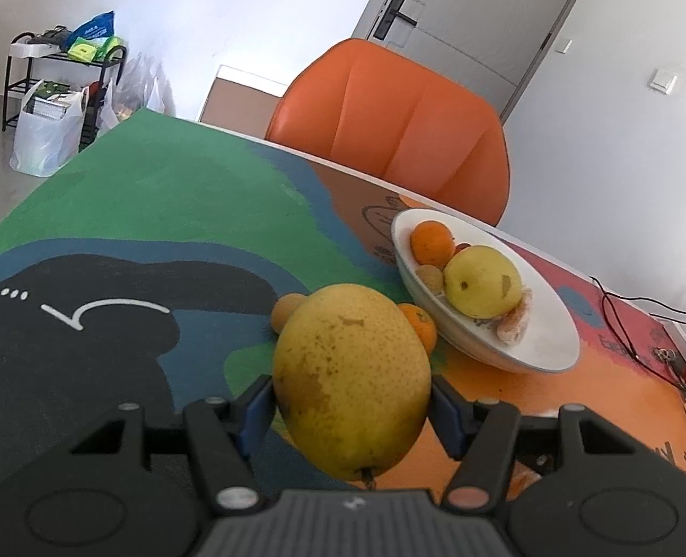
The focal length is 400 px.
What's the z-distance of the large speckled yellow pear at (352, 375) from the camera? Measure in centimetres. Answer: 11.6 centimetres.
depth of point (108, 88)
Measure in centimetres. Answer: 137.6 centimetres.
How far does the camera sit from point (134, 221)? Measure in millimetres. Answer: 251 millimetres.
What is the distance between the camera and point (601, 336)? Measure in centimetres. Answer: 45.3 centimetres.
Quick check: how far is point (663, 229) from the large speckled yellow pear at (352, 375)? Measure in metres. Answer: 1.189 metres.
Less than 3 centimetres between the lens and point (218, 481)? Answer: No.
